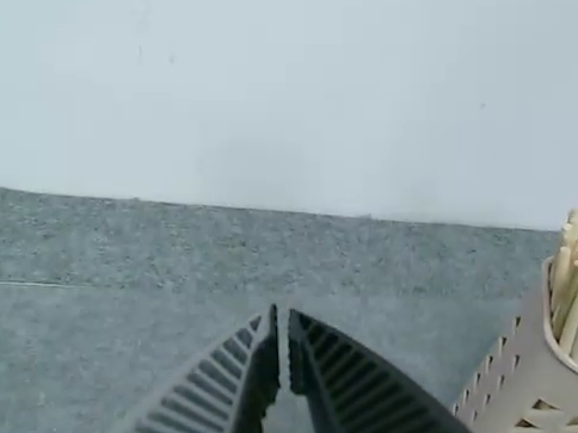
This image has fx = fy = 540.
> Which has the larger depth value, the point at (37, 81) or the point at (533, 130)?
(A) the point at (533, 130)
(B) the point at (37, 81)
A
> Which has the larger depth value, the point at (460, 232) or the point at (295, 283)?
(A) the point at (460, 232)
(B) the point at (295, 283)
A
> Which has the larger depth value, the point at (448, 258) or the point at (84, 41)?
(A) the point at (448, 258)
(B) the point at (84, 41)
A
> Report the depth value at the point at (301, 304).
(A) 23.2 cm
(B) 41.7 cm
B
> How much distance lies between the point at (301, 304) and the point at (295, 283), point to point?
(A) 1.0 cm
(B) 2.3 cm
B
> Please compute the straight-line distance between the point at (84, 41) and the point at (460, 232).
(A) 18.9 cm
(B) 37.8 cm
B
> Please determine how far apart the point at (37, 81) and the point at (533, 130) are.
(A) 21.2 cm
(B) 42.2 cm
B
